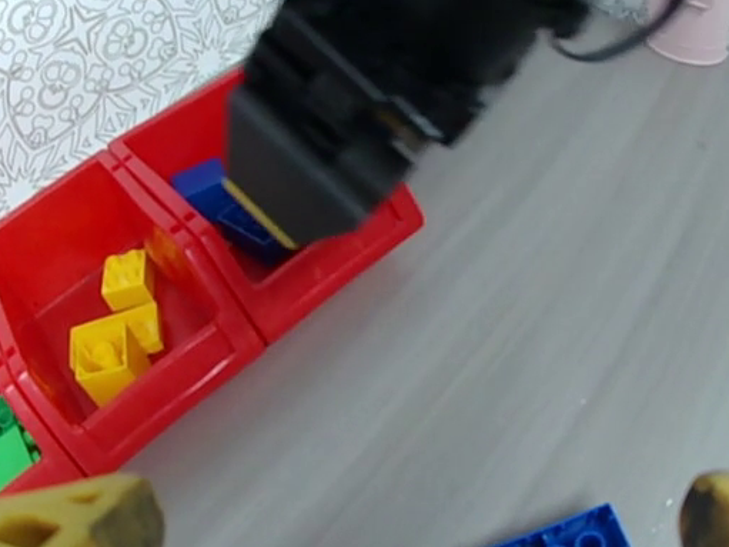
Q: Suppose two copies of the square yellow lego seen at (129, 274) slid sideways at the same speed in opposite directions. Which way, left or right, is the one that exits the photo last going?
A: right
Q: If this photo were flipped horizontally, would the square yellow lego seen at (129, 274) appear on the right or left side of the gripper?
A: right
